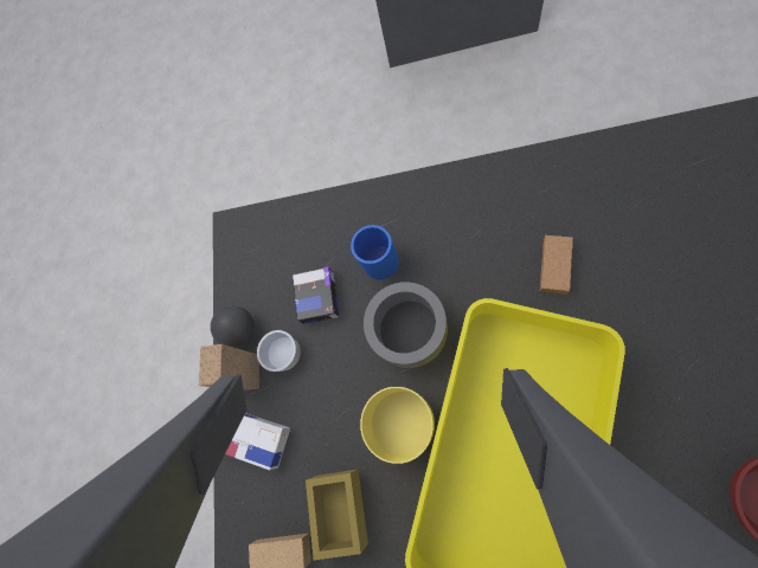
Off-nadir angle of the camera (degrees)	20°
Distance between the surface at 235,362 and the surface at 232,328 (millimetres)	52 mm
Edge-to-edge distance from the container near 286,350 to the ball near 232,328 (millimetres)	18 mm
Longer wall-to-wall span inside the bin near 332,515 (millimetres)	66 mm
